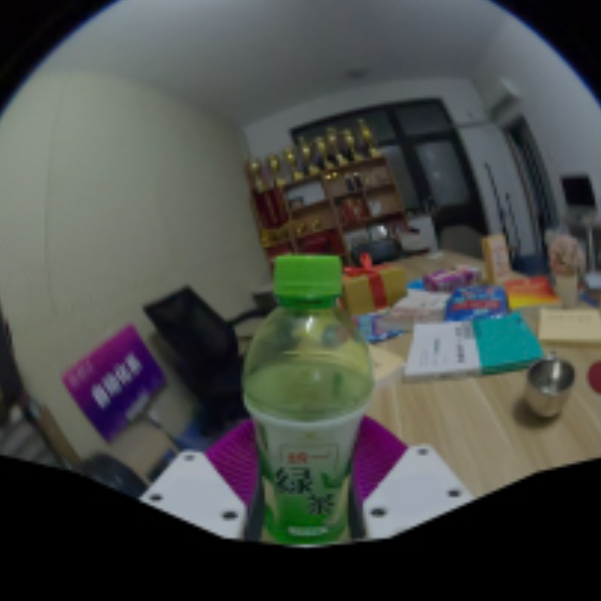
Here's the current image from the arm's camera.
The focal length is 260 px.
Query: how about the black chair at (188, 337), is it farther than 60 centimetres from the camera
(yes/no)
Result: yes
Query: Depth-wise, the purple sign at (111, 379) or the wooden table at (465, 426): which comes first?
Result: the wooden table
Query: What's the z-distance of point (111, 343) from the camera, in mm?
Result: about 1108 millimetres
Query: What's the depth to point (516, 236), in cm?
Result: about 246 centimetres
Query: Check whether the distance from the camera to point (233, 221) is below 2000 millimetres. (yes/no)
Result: no
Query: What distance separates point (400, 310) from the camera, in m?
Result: about 0.66 metres
